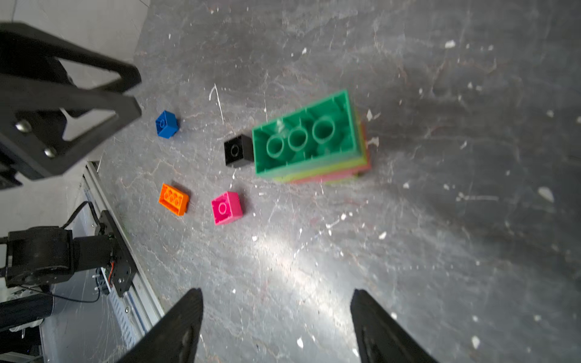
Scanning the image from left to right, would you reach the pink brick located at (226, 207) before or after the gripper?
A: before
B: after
A: before
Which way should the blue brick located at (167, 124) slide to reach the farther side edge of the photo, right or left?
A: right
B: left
A: right
